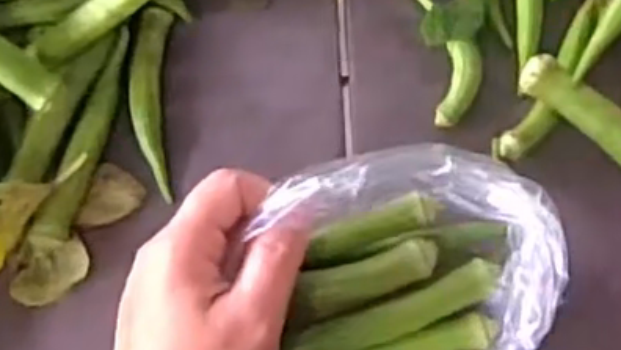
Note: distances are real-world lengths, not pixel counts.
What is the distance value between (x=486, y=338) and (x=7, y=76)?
10.10 inches

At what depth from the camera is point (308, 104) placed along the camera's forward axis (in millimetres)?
511

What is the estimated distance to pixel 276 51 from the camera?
0.523m

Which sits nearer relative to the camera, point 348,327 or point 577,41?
point 348,327

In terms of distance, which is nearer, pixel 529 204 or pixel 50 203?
pixel 529 204

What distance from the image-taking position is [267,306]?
40.5cm

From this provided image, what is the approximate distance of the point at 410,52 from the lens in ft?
1.715

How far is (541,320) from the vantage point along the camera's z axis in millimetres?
440

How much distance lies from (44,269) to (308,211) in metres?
0.146

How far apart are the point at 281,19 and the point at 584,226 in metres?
0.191

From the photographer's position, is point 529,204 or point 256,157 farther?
point 256,157

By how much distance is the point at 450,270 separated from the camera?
45.8 centimetres

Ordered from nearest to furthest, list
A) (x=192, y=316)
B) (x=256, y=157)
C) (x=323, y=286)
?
(x=192, y=316) < (x=323, y=286) < (x=256, y=157)

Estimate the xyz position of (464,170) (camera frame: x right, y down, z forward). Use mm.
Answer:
(71, -2, 453)

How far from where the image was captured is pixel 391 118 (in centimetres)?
51.8

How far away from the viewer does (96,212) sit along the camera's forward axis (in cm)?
49.9

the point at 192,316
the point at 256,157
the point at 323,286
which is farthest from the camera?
the point at 256,157

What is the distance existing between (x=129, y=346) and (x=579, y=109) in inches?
9.37

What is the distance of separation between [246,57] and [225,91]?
2.3 cm

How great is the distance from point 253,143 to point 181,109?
0.147ft

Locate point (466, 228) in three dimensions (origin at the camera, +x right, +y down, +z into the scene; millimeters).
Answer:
(72, 24, 457)

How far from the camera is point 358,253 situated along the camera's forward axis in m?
0.450

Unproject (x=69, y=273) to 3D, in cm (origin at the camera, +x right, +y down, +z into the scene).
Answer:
(-11.6, 4.8, 48.8)
